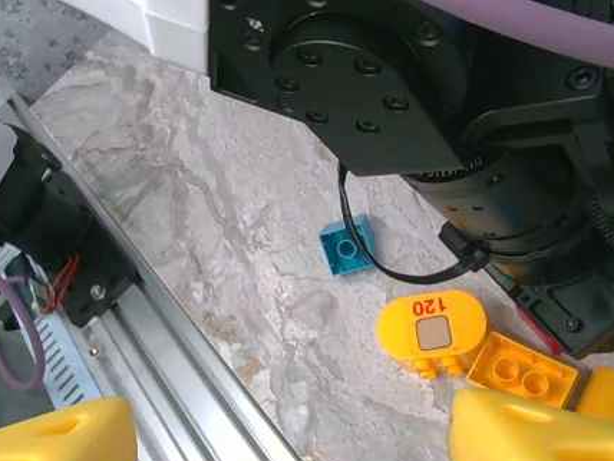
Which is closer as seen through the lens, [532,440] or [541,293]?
[532,440]

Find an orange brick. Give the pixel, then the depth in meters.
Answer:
[520,366], 0.313 meters

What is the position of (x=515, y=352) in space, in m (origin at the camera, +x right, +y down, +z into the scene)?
(0.115, 0.067, 0.318)

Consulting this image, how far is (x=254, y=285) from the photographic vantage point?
1.403 ft

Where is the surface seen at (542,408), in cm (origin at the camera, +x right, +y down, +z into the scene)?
(3.4, 2.6, 8.3)

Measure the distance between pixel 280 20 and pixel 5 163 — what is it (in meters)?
0.362

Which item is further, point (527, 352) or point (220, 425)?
point (220, 425)

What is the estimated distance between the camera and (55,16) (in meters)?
0.705

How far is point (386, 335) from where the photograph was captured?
33.6cm

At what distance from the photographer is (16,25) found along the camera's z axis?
680 mm

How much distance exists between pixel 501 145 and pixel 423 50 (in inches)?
1.98

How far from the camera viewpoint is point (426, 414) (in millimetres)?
337

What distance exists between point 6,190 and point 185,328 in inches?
6.87

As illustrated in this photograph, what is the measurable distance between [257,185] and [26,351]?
0.839 ft

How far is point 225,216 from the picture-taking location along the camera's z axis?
47.1 cm

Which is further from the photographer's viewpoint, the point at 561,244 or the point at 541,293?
the point at 541,293

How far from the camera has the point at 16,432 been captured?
7.6 cm

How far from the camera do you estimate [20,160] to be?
1.408 feet
